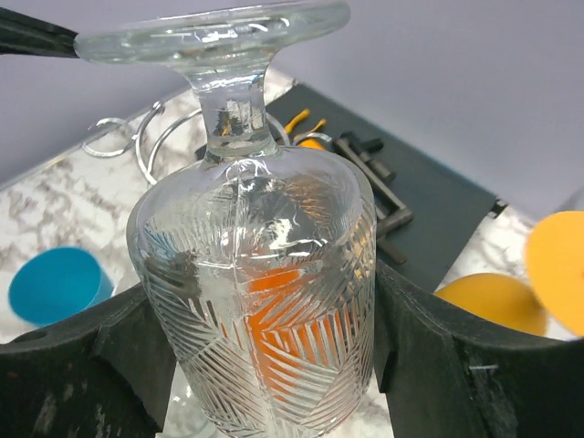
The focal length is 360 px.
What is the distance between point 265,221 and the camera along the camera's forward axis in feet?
0.26

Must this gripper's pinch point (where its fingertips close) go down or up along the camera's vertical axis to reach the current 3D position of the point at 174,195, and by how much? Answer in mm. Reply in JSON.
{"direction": "up", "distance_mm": 26}

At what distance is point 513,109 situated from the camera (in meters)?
0.56

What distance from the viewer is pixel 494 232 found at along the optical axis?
618mm

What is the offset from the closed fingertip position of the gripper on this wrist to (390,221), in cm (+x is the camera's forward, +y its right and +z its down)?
(38.1, 14.7, -2.0)

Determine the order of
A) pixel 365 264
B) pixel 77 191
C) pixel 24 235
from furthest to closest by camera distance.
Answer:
pixel 77 191 > pixel 24 235 > pixel 365 264

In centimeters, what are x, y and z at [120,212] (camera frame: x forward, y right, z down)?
(58.8, -28.7, -1.6)

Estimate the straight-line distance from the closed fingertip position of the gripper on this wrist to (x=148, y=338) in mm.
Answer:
61

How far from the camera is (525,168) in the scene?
1.961ft

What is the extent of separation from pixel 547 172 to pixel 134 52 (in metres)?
0.68

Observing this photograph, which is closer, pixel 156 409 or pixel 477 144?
pixel 156 409

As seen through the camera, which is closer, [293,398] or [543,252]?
[293,398]

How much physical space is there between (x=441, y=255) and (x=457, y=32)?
345mm

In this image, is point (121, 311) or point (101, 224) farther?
point (101, 224)

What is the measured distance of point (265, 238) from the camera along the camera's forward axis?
0.247ft

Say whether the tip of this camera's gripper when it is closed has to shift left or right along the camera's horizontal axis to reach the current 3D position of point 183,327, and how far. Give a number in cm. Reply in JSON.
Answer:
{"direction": "left", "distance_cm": 2.0}

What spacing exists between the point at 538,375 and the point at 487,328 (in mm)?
29

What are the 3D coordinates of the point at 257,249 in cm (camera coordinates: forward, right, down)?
(7.4, -0.8, 0.6)

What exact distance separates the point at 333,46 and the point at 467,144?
1.058 ft

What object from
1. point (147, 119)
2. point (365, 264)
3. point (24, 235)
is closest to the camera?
point (365, 264)

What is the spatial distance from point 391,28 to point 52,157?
65.5cm

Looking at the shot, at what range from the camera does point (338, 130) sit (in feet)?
2.19

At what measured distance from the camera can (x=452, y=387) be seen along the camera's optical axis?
0.224ft

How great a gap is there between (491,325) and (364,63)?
27.38 inches

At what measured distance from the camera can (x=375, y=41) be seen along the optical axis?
0.64 metres

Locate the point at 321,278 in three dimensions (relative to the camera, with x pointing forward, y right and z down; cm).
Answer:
(7.8, 0.6, 1.2)

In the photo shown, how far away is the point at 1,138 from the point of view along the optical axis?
597mm
